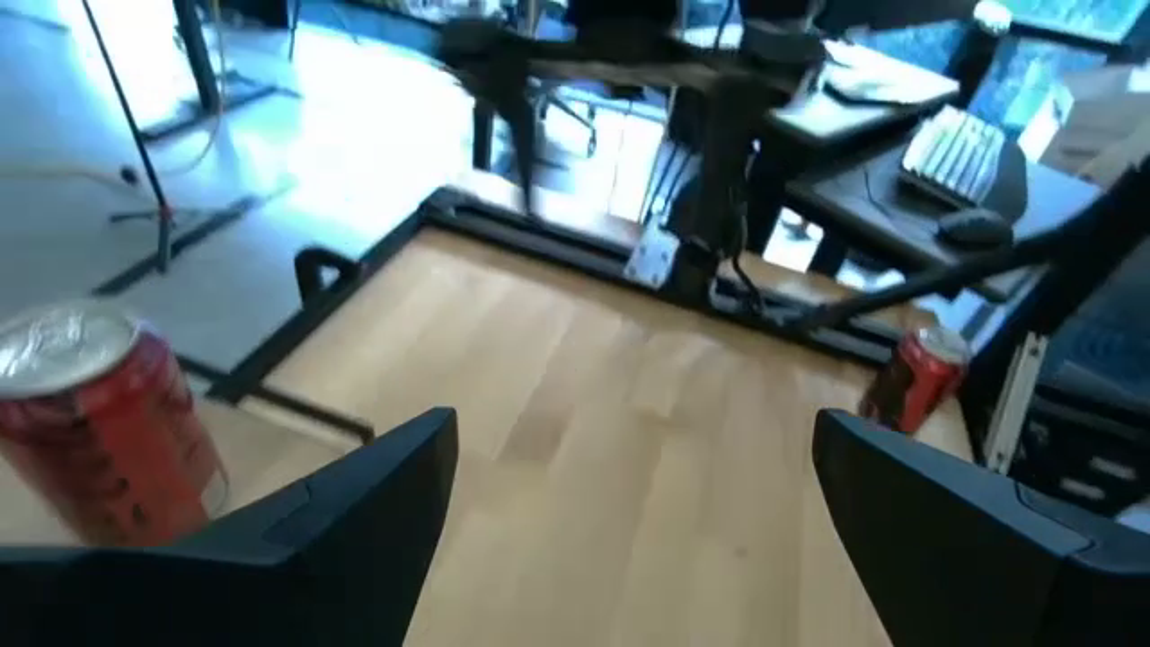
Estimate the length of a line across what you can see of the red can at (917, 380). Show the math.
Physical size ~ 6.5 cm
Edges: (889, 360), (944, 400)
Apparent size = sqrt((944 - 889)**2 + (400 - 360)**2) = 68 px
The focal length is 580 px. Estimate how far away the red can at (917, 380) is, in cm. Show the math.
Depth = focal length * physical size / apparent size = 580 * 6.5 / 68 = 55.4 cm
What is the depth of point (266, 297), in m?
1.85
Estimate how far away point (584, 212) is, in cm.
87.3
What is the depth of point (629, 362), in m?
0.66
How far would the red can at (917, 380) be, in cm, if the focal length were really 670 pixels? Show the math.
Depth = focal length * physical size / apparent size = 670 * 6.5 / 68 = 64.0 cm
